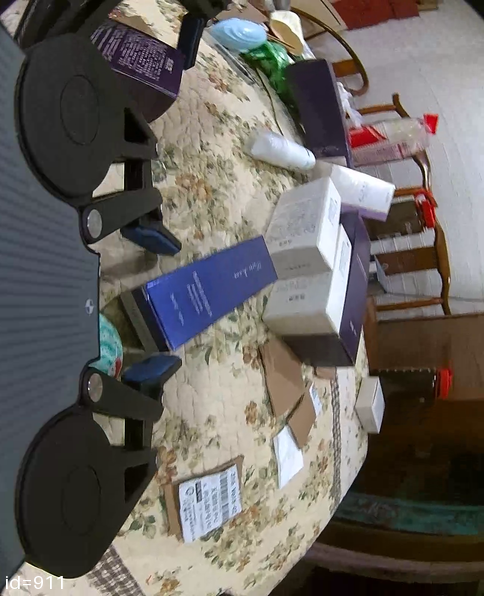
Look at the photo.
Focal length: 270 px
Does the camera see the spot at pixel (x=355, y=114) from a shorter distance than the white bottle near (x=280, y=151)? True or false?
False
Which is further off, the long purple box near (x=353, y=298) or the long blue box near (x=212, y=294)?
The long purple box
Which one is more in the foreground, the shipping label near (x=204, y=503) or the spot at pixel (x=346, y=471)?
The shipping label near (x=204, y=503)
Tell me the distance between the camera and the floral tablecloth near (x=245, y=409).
21.3 cm
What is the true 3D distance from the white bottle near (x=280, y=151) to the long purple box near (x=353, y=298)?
16.4 cm
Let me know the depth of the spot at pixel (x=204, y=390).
18.4 cm
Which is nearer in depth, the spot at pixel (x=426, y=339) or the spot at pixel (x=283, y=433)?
The spot at pixel (x=283, y=433)
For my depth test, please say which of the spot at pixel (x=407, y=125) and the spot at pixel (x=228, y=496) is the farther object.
The spot at pixel (x=407, y=125)
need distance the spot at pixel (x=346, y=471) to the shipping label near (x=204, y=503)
32.7 cm
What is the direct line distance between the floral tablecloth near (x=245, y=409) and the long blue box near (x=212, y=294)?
12.0 cm
